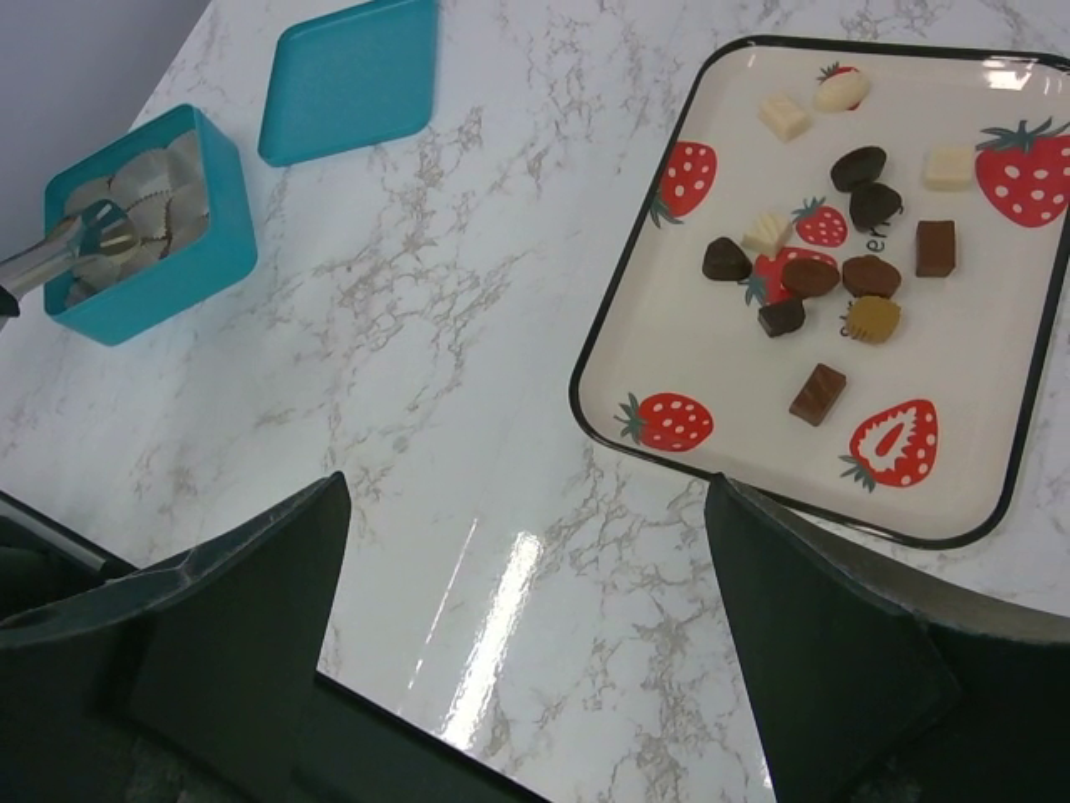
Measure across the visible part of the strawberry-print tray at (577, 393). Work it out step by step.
Actual size ≈ 27.0 cm
Edges: (635, 217), (1053, 317)
Apparent size = sqrt((1053 - 635)^2 + (317 - 217)^2) = 430 px
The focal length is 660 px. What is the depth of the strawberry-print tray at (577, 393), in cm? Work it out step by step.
Depth = focal length * actual size / apparent size = 660 * 27.0 / 430 = 41.4 cm
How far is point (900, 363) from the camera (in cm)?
40.8
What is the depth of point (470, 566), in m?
0.447
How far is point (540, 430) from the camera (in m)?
0.466
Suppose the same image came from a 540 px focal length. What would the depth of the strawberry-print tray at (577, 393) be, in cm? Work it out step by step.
Depth = focal length * actual size / apparent size = 540 * 27.0 / 430 = 33.9 cm
